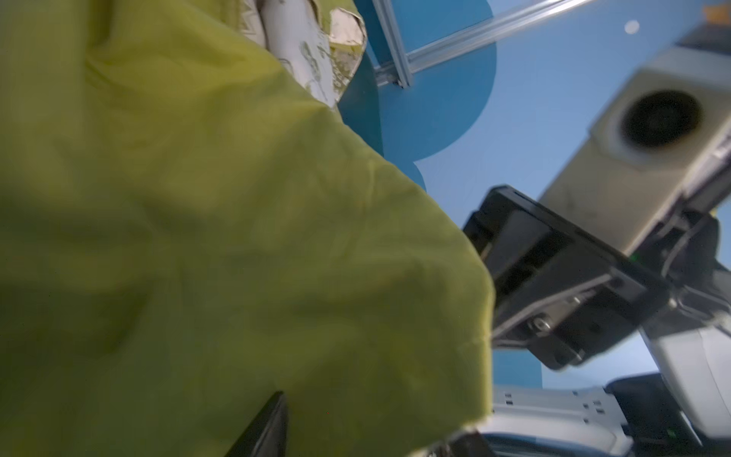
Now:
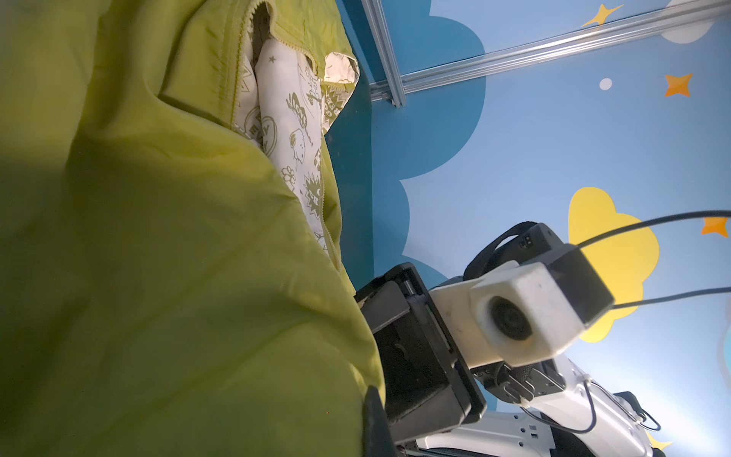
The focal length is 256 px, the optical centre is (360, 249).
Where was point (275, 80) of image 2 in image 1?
[285, 23]
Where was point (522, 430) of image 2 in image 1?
[585, 406]
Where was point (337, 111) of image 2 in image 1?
[346, 80]
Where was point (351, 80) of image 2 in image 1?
[358, 42]
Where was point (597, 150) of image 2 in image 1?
hidden
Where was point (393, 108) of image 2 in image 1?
[401, 90]
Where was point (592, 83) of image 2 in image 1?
[616, 30]
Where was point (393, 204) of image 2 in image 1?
hidden
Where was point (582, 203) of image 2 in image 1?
hidden
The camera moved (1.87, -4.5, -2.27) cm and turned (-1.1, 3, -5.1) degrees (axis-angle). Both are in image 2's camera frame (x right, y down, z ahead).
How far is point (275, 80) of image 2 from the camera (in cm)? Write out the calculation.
Same point in image 1: (285, 23)
Lens distortion: small, but non-square pixels can throw off triangulation
Estimated depth ≈ 23.2 cm
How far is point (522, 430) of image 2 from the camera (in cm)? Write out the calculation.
Same point in image 1: (585, 406)
Lens distortion: small, but non-square pixels can throw off triangulation
Estimated depth ≈ 39.5 cm
